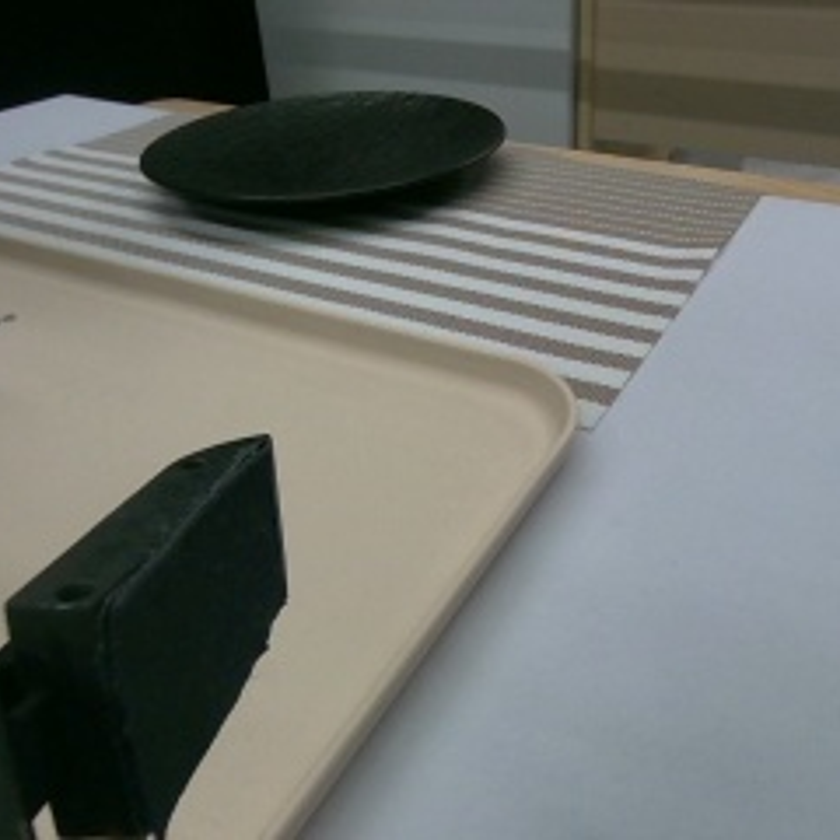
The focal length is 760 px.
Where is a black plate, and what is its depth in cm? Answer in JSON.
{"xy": [334, 148], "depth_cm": 46.9}
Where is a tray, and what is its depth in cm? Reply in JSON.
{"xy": [12, 376], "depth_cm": 27.7}
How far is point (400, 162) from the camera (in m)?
0.443
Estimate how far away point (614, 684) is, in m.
0.172
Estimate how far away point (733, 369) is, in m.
0.277
